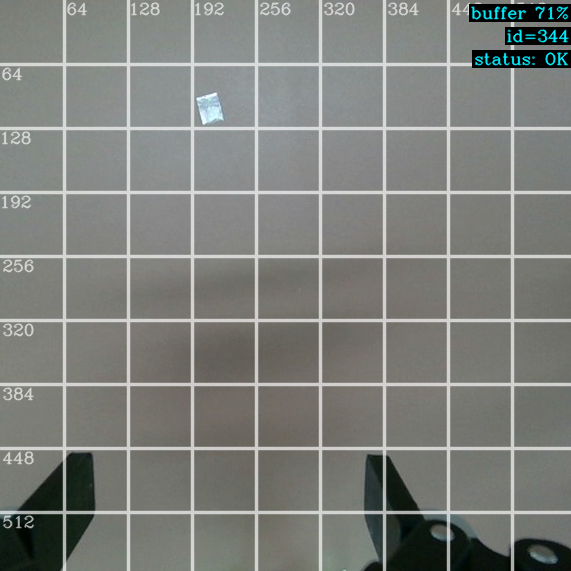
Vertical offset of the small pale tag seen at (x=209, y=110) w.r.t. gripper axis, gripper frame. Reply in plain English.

Approximately 22.7 cm up.

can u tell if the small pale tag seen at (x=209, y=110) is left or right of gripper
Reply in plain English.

I'd say left.

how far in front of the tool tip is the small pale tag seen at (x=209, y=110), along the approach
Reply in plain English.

35.3 cm along the approach axis.

